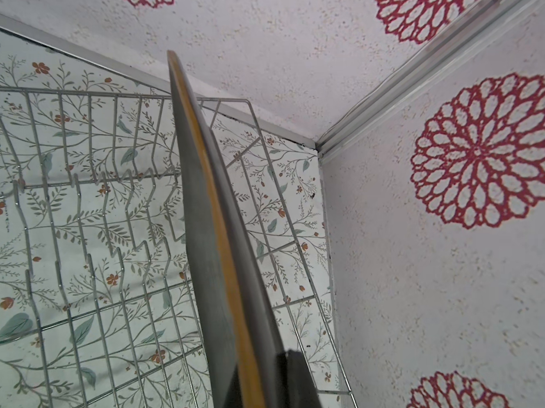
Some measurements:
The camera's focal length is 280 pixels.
Depth of the spot at x=450, y=313 from the viewer? (Unit: centimetres) 39.5 cm
The spot at x=350, y=27 is how far from the spot at x=412, y=382? (Unit: centimetres) 53.2 cm
Next, the distance between the spot at x=450, y=313 and the spot at x=470, y=46. (Unit: centimetres) 38.1 cm
